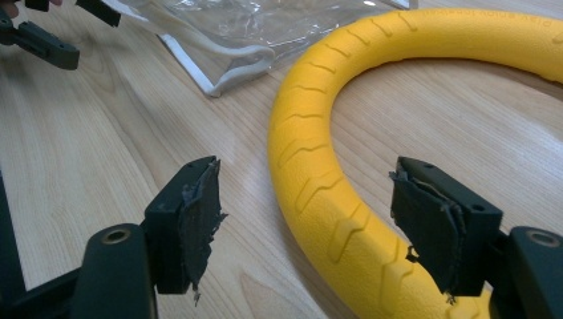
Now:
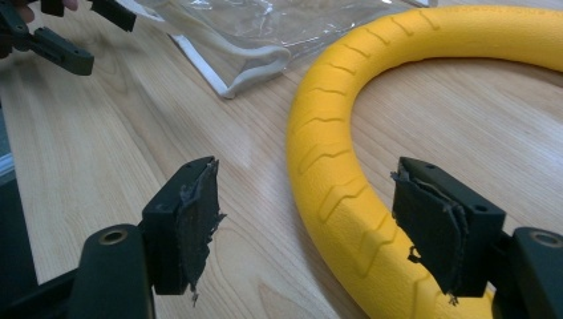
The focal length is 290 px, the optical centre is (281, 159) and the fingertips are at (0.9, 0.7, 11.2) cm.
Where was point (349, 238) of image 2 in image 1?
[323, 227]
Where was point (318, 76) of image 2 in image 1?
[299, 74]
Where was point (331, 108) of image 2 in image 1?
[310, 105]
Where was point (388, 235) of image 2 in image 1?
[360, 223]
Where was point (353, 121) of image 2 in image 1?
[334, 118]
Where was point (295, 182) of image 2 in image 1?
[275, 176]
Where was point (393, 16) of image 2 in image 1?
[373, 18]
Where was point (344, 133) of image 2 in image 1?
[323, 129]
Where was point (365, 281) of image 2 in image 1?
[338, 266]
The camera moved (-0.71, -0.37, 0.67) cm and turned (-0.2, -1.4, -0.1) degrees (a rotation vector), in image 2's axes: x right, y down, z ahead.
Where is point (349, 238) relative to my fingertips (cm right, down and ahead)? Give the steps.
Match in image 1: (323, 227)
Lens distortion: small
With the camera's turn undone = (323, 227) rotated by (0.2, 1.4, 0.1) degrees = (330, 226)
Disparity in x = 330 − 349 = -19 px
Pixels from centre = 330 − 281 = 49 px
Depth = (focal length × move right − pixels from centre × move ahead) / disparity = (290 × (-0.71) − 49 × 0.67) / (-19) = (-205.9 − 32.83) / (-19) = -238.73 / (-19) = 12.6 cm
Right of the camera = (x − centre x) × depth / focal length = (349 − 281) × 12.6 / 290 = 3.0 cm
Down from the camera = (y − centre y) × depth / focal length = (238 − 159) × 12.6 / 290 = 3.4 cm
Offset = (right, down, depth) − fingertips = (3.0, 3.4, 12.6) − (0.9, 0.7, 11.2) = (2.1, 2.7, 1.4) cm
Between the fingers? no
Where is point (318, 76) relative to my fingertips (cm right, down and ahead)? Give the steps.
Match in image 1: (299, 74)
Lens distortion: small
With the camera's turn undone = (299, 74) rotated by (0.2, 1.4, 0.1) degrees = (306, 73)
Disparity in x = 306 − 318 = -12 px
Pixels from centre = 306 − 281 = 25 px
Depth = (focal length × move right − pixels from centre × move ahead) / disparity = (290 × (-0.71) − 25 × 0.67) / (-12) = (-205.9 − 16.75) / (-12) = -222.65 / (-12) = 18.6 cm
Right of the camera = (x − centre x) × depth / focal length = (318 − 281) × 18.6 / 290 = 2.4 cm
Down from the camera = (y − centre y) × depth / focal length = (76 − 159) × 18.6 / 290 = -5.3 cm
Offset = (right, down, depth) − fingertips = (2.4, -5.3, 18.6) − (0.9, 0.7, 11.2) = (1.5, -6.0, 7.4) cm
Between the fingers? no
